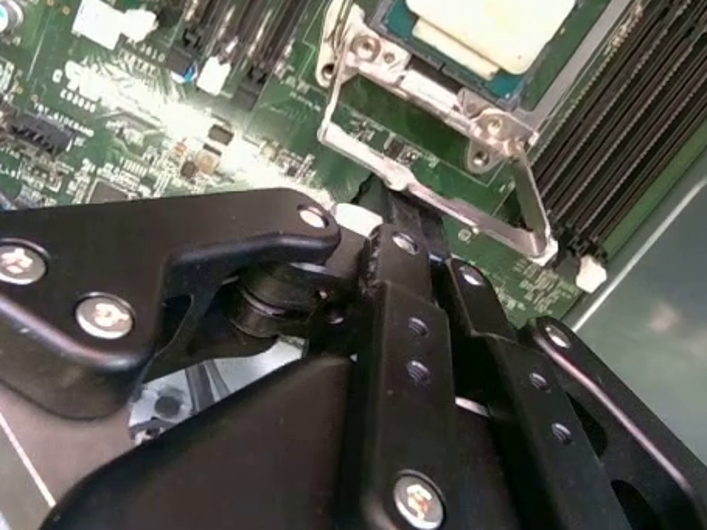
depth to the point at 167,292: 8.5 centimeters.
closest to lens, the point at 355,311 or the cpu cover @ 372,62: The point at 355,311.
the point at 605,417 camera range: 10.5 centimeters.
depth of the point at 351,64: 18.0 centimeters.
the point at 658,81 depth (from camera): 18.7 centimeters.
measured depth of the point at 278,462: 6.8 centimeters.
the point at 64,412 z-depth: 6.8 centimeters.
